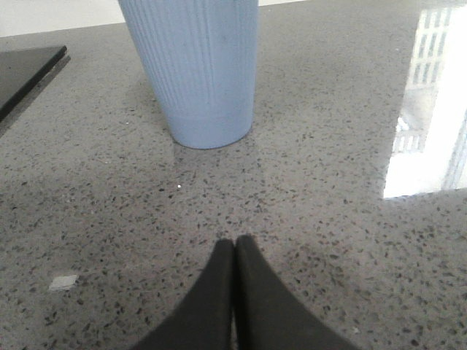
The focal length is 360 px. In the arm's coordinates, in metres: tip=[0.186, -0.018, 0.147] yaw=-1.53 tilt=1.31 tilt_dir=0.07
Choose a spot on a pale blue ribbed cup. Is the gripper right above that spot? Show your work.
Pale blue ribbed cup: pixel (193, 69)
Where the gripper would land: (248, 316)
Offset right in the picture: about -0.018 m
Offset up in the picture: about 0.107 m
Picture right, in the arm's axes = (cos(yaw), sin(yaw)) = (cos(-1.53), sin(-1.53)) = (0.041, -0.999)
Picture up, in the arm's axes = (-sin(yaw), cos(yaw)) = (0.999, 0.041)
Move = offset right * picture right + offset up * picture up = -0.018 * (0.041, -0.999) + 0.107 * (0.999, 0.041) = (0.106, 0.022) m
New position = tip + move = (0.186, -0.018) + (0.106, 0.022) = (0.292, 0.004) m
Length of the move = sqrt(0.106^2 + 0.022^2) = 0.108 m
Lined up (within 0.02 m)? 0.108 >= 0.02, so no
